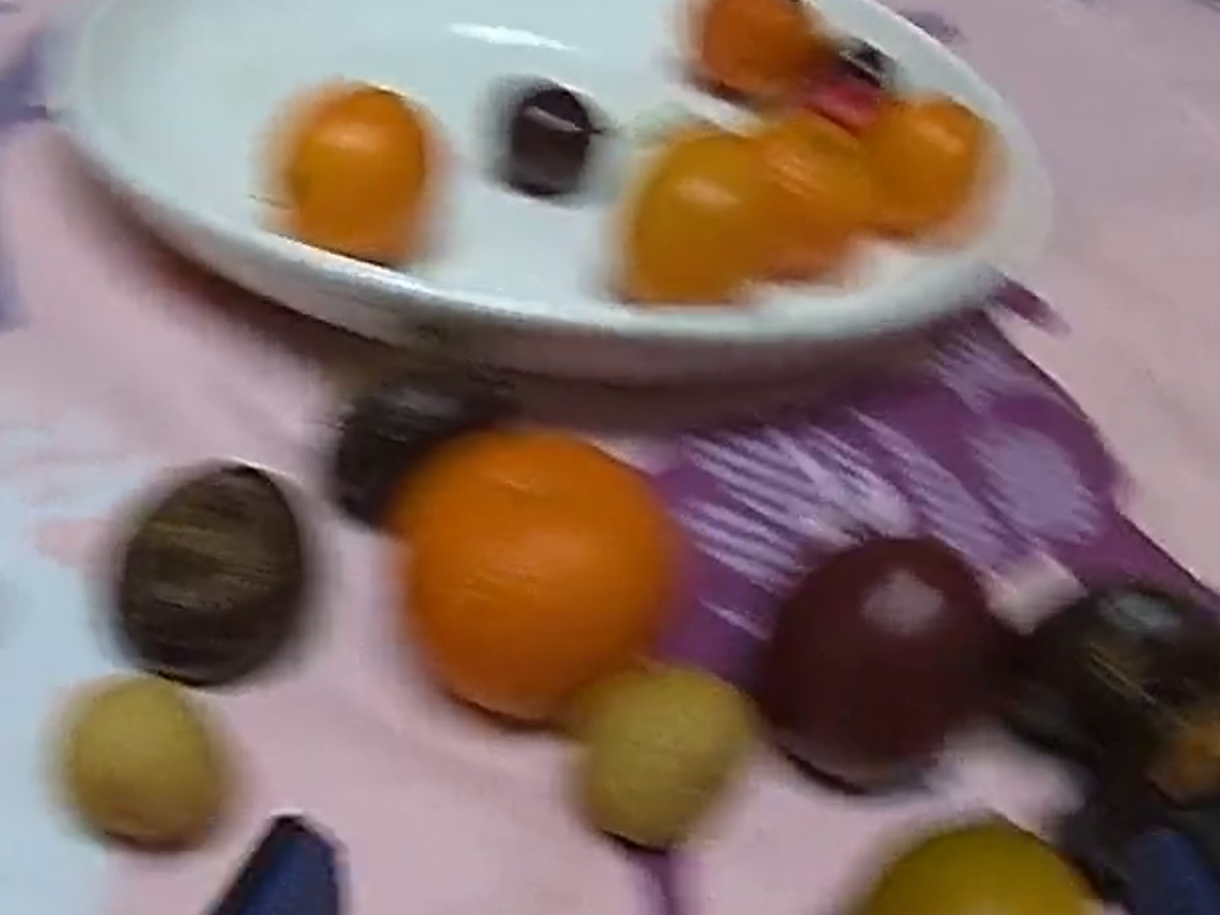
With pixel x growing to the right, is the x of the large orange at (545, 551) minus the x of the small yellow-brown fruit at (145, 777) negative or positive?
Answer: Positive.
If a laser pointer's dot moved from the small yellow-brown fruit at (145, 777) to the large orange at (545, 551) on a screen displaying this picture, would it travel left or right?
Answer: Right.
